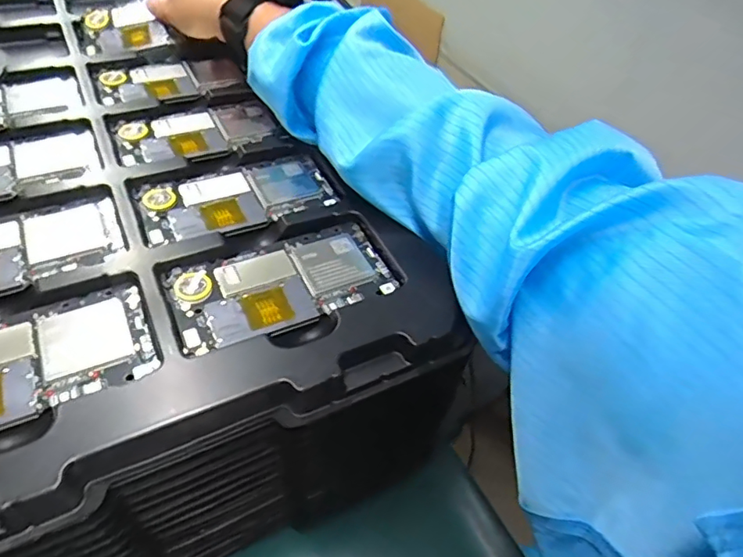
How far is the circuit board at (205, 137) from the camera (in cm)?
39.1
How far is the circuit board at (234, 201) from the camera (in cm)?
35.2
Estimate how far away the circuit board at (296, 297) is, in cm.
30.7
